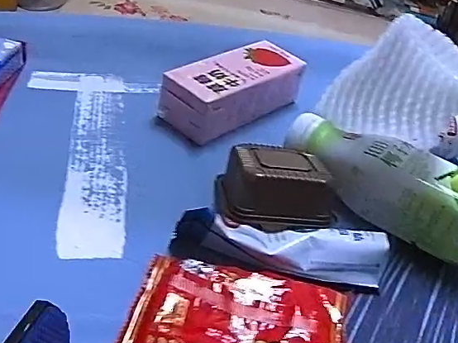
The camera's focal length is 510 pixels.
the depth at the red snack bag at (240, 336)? Seen from the camera, the red snack bag at (240, 336) lies at a depth of 23.4cm.
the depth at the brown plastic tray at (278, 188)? Seen from the camera, the brown plastic tray at (278, 188) lies at a depth of 28.7cm.
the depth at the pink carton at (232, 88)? Seen from the camera, the pink carton at (232, 88) lies at a depth of 36.4cm.
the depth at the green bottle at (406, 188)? Seen from the camera, the green bottle at (406, 188) lies at a depth of 30.4cm.
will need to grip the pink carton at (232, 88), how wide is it The real width of the pink carton at (232, 88) is roughly 6.1cm.
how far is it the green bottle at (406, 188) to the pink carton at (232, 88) Between the green bottle at (406, 188) and the pink carton at (232, 88), the distance is 14.3cm.
